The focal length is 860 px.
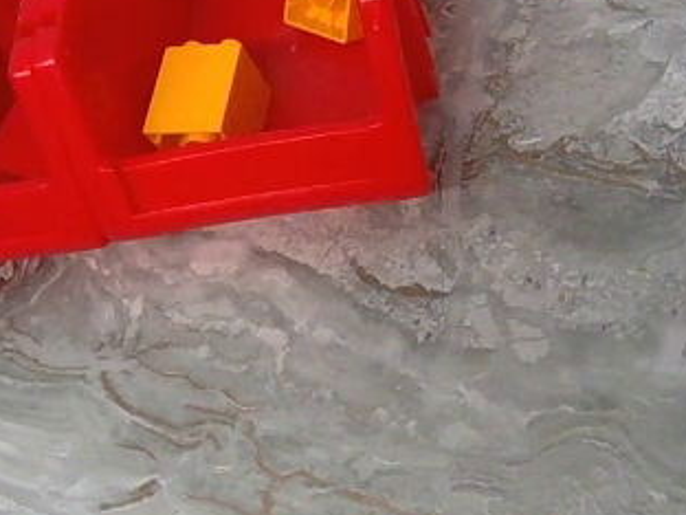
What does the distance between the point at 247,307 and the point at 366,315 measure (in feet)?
0.15

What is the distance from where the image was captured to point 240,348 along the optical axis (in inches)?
12.37

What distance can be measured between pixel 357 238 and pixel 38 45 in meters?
0.12

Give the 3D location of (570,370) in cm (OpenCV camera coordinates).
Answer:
(7.3, 3.6, 26.9)

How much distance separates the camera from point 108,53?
0.32 metres

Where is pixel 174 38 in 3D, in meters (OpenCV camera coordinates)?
(-0.069, -0.090, 0.365)

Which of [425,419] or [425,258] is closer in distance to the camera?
[425,419]

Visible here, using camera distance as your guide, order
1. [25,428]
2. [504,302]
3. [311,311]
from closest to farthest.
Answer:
[504,302], [311,311], [25,428]

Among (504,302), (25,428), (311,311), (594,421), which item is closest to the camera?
(594,421)

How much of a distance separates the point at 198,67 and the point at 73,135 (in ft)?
0.18

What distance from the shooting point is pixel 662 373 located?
25.9 centimetres

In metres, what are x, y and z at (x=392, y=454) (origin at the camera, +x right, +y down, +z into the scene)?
(0.016, 0.065, 0.279)

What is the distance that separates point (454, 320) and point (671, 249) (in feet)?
0.25

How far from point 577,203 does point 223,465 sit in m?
0.15

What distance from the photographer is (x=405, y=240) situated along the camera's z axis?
0.31m

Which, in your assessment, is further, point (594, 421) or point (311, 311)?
point (311, 311)

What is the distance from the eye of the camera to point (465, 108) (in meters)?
0.32

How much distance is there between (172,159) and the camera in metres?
0.30

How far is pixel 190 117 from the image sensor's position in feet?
1.04

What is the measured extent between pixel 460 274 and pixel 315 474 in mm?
84

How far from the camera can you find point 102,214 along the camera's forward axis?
1.021 feet

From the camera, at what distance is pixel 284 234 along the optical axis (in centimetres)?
32.8

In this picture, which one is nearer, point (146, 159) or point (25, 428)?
point (146, 159)
